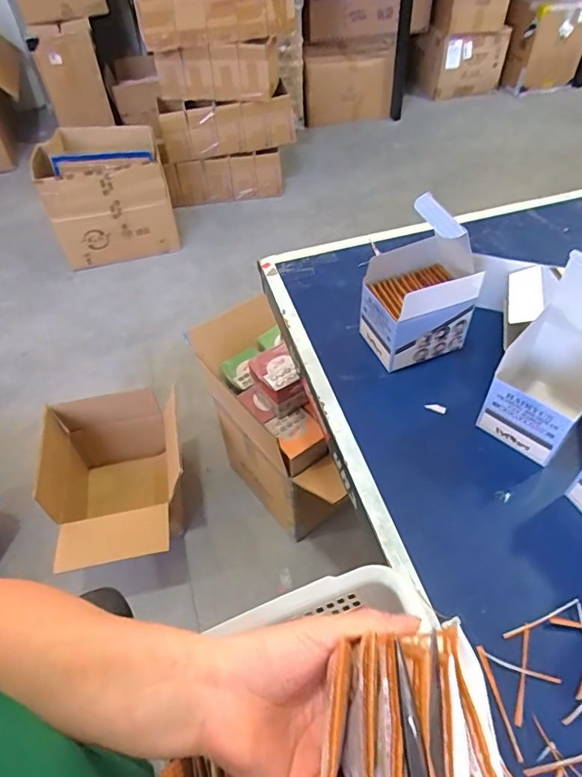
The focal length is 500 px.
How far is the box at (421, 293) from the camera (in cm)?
55.5
